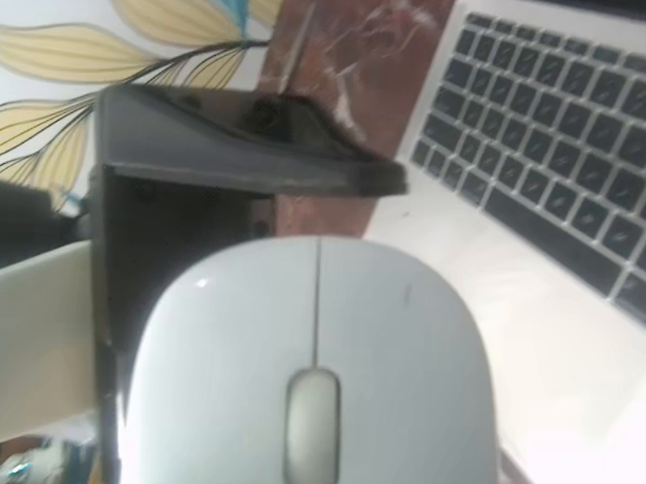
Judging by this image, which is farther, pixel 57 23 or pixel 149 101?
pixel 57 23

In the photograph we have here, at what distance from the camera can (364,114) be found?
47.5 centimetres

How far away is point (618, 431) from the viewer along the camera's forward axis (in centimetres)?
25.1

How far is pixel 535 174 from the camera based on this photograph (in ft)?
1.001

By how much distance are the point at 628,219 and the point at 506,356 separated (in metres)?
0.094

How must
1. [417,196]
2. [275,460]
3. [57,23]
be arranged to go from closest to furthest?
[275,460]
[417,196]
[57,23]

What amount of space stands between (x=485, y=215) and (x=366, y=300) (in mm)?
272

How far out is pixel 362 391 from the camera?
0.075 m

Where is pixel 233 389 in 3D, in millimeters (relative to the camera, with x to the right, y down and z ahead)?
(-13, 19, 76)

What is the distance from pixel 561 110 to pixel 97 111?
0.805 ft

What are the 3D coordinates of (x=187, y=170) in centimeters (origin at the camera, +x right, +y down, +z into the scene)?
(-3.1, -1.6, 12.5)

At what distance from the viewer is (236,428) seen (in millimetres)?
75

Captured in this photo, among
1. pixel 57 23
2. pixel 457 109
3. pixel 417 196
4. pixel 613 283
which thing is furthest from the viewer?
pixel 57 23

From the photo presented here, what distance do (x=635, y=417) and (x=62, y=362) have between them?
9.17 inches

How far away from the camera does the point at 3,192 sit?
0.693 feet

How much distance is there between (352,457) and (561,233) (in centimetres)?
24.7

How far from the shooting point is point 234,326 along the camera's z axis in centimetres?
7.8

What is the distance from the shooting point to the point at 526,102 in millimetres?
316

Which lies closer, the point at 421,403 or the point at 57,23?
the point at 421,403

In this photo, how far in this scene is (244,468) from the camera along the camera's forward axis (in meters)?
0.074

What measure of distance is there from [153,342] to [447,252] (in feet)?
0.974

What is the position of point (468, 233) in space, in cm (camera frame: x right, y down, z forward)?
(9.0, -0.5, 34.3)

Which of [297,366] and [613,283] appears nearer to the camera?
[297,366]
